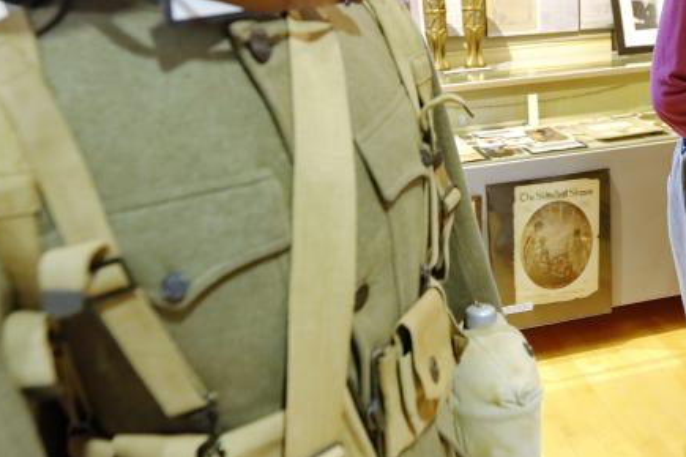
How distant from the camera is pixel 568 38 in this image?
2.92m

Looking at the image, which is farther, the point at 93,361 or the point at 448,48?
the point at 448,48

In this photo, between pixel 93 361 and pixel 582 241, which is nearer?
pixel 93 361

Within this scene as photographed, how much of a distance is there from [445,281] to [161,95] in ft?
1.75

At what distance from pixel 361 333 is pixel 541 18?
2.39 meters

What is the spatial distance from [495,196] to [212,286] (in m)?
1.98

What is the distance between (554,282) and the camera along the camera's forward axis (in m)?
2.72

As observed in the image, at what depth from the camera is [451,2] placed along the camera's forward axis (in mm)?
2786

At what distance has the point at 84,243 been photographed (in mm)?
650

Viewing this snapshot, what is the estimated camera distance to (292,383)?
0.75 metres

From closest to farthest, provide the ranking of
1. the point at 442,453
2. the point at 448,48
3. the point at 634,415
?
the point at 442,453 < the point at 634,415 < the point at 448,48

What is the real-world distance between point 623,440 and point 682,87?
1.41 meters

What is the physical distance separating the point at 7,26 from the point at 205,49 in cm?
17

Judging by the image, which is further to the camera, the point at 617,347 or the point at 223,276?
the point at 617,347

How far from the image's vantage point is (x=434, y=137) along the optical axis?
1008 mm

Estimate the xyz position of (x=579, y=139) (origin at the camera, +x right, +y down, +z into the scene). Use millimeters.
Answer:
(912, -343, 2674)

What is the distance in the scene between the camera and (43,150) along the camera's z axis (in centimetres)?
66

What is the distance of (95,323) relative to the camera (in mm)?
714

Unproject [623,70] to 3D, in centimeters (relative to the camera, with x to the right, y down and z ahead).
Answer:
(115, -65, 278)

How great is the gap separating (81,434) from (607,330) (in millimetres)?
2636

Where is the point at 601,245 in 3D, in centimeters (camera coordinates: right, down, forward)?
(99, 6, 268)

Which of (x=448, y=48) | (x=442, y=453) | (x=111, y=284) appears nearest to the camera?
(x=111, y=284)

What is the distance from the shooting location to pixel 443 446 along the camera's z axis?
1.04 metres
